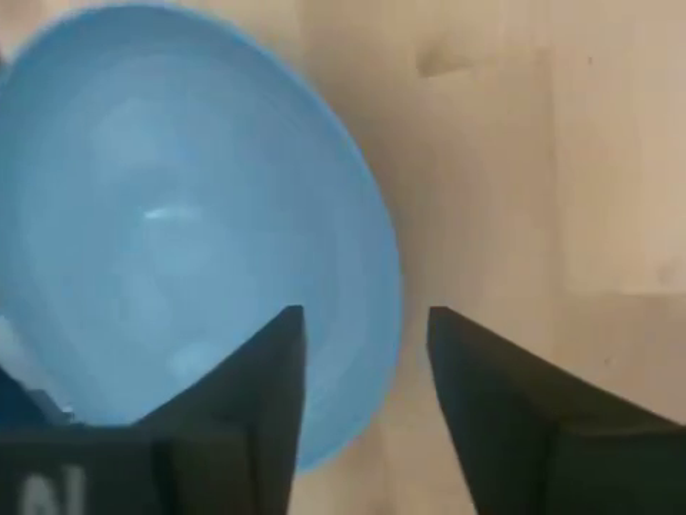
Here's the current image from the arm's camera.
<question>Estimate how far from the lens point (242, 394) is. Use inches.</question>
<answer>Roughly 2.6 in from the viewpoint.</answer>
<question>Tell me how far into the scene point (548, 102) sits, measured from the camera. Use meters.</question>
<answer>I'd say 0.185 m.</answer>
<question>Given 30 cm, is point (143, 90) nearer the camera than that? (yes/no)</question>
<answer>Yes</answer>
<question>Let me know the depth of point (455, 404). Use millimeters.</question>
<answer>Somewhere near 91 mm.</answer>
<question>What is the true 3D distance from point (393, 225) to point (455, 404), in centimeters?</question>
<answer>~13.7 cm</answer>
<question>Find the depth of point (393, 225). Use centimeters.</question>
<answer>22.1 cm or so.</answer>
